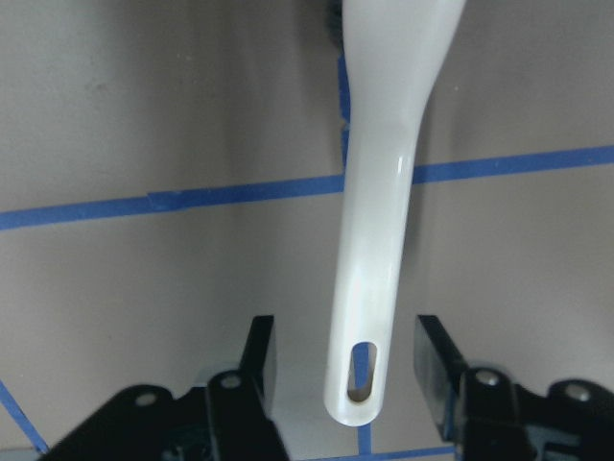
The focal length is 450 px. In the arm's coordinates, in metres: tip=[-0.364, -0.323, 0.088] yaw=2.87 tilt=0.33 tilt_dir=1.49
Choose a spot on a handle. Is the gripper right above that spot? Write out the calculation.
Handle: at (397, 40)
Where the gripper would land: (337, 276)
Error right in the image ≈ 0.019 m
Error up in the image ≈ 0.092 m
Image right, in the arm's axes = (cos(yaw), sin(yaw)) = (cos(2.87), sin(2.87)) = (-0.963, 0.268)
Image up, in the arm's axes = (-sin(yaw), cos(yaw)) = (-0.268, -0.963)
Move = error right * image right + error up * image up = 0.019 * (-0.963, 0.268) + 0.092 * (-0.268, -0.963) = (-0.043, -0.084) m
Target = tip + move = (-0.364, -0.323) + (-0.043, -0.084) = (-0.407, -0.407) m
Length of the move = sqrt((-0.043)^2 + (-0.084)^2) = 0.094 m
Lined up (within 0.02 m)? 0.094 >= 0.02, so no
